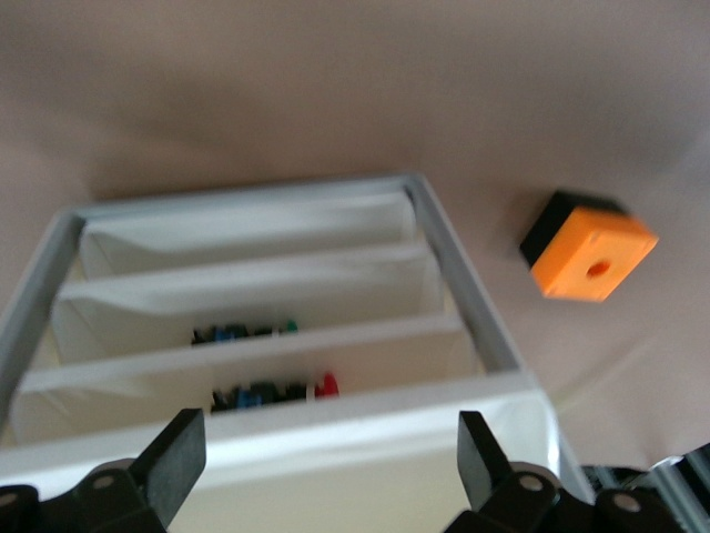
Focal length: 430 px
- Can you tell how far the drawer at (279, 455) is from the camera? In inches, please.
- I'd say 7.8 inches.
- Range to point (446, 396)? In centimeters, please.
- Somewhere near 20.2 centimeters.
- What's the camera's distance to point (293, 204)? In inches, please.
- Roughly 13.4 inches.
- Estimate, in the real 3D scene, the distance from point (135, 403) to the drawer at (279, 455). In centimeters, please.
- Around 11.2 centimeters, point to point.
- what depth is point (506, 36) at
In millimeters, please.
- Looks like 294 millimeters.
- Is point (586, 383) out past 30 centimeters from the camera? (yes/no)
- yes
